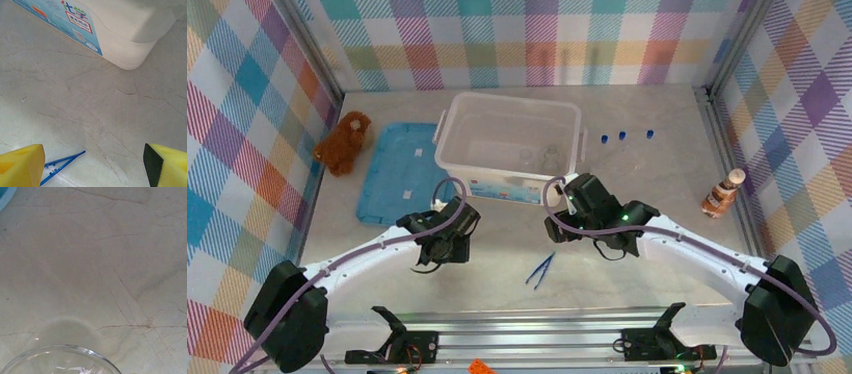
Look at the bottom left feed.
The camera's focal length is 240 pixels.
distance from pixel (167,352) to pixel (35,326) (mm): 76
true distance pixel (170,338) to pixel (97,327) (mm): 41
true distance pixel (183,339) to pixel (96,242) (mm): 72
sensor-to-pixel (97,327) distance (mm): 135
pixel (35,326) distance to camera (mm): 132
pixel (170,338) distance from viewpoint (mm): 138
pixel (183,339) z-depth (mm): 139
